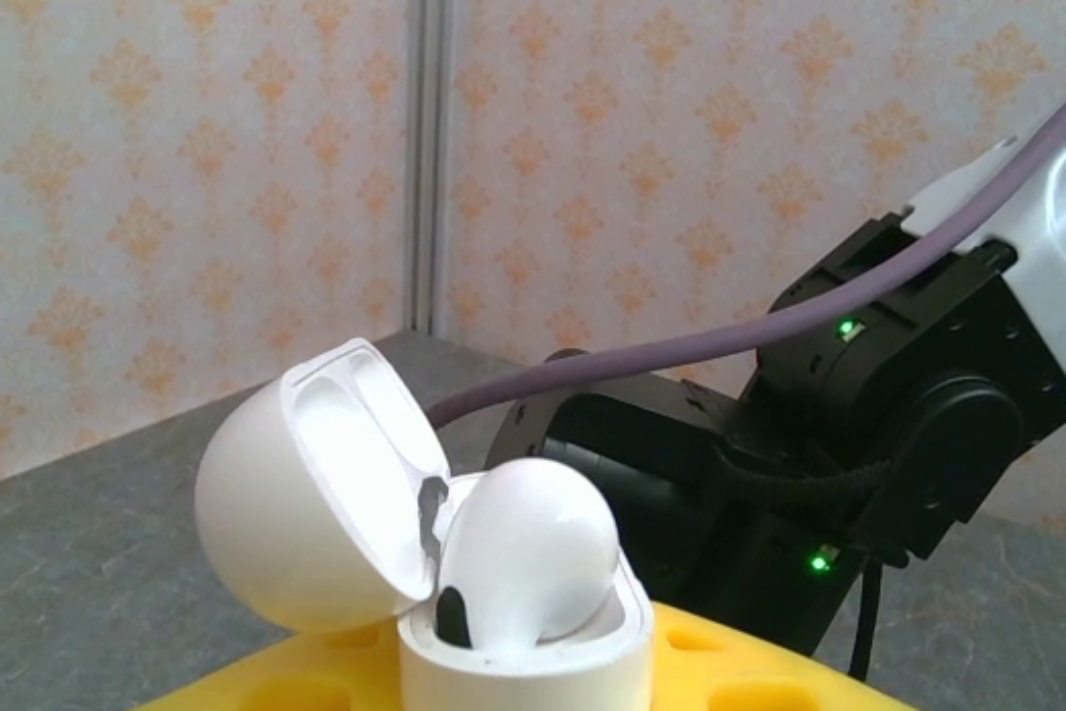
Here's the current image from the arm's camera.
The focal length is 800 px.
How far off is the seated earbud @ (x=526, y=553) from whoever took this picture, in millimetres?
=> Maybe 64 mm.
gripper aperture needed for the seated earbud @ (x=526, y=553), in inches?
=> Around 0.6 in, I'd say.
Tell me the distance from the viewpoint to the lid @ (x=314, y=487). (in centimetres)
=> Maybe 5.5 cm.
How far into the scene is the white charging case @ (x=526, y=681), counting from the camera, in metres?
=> Approximately 0.056 m.
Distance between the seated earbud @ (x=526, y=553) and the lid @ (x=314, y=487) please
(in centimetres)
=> 1.8 cm
